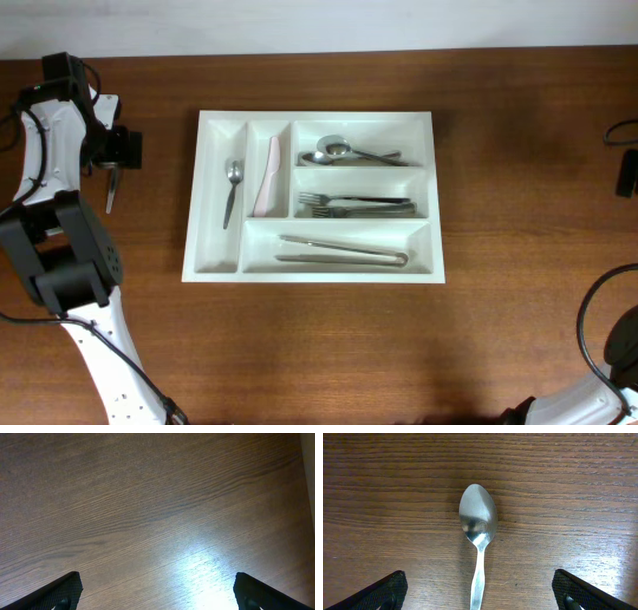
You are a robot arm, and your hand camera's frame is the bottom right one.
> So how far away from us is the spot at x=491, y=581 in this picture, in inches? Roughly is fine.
5 in
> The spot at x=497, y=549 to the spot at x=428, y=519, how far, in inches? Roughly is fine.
2 in
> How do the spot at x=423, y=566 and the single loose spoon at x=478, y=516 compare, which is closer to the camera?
the single loose spoon at x=478, y=516
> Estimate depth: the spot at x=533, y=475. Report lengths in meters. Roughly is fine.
0.11 m
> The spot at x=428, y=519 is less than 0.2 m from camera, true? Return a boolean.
true
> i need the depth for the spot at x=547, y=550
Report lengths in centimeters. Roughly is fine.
12 cm
